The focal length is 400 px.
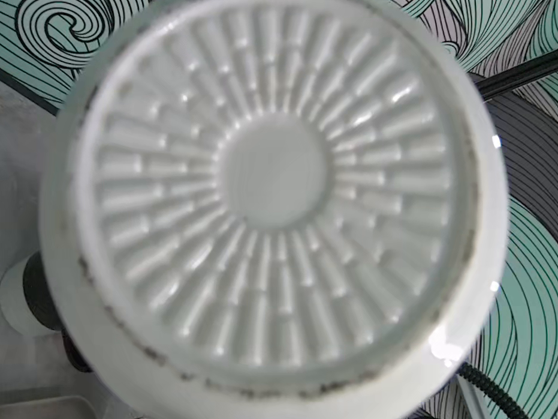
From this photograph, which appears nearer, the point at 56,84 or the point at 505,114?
the point at 56,84

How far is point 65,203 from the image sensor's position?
67 mm

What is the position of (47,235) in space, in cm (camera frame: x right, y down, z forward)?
(-4.0, 0.4, 7.0)

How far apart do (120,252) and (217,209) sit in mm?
17

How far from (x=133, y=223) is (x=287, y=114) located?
3.1 centimetres

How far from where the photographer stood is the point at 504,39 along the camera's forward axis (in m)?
0.712

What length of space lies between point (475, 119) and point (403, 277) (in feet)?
0.093

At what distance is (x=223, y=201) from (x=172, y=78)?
0.022 m

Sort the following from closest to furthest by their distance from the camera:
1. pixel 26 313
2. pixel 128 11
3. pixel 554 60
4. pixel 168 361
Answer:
pixel 168 361, pixel 26 313, pixel 128 11, pixel 554 60

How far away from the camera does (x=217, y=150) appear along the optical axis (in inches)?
2.76

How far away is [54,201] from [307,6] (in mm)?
54

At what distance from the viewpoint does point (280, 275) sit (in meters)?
0.066

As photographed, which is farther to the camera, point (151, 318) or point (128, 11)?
point (128, 11)

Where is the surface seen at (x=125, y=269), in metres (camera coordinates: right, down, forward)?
(-0.025, 0.009, 0.065)

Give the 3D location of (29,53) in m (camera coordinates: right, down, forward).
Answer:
(-0.299, -0.174, 0.486)

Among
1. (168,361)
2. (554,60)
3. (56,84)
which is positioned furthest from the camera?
(554,60)

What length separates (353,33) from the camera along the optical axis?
0.072 metres

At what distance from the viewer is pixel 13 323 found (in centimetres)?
36.1

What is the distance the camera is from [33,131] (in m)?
0.477

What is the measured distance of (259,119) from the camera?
0.233 feet

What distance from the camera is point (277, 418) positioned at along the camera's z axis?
6.1cm

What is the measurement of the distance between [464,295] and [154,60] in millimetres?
63
